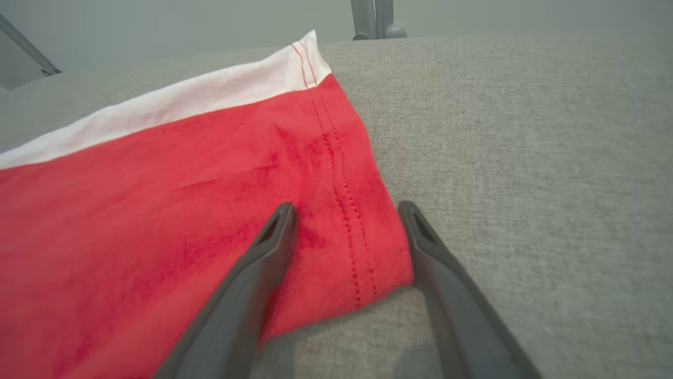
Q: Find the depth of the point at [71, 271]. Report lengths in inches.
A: 4.0
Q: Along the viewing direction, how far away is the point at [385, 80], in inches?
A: 6.6
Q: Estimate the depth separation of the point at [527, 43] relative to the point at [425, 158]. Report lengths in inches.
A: 2.0
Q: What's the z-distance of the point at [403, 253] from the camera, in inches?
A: 3.4
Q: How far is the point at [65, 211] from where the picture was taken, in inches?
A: 4.8
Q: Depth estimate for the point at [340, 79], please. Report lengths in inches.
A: 6.9
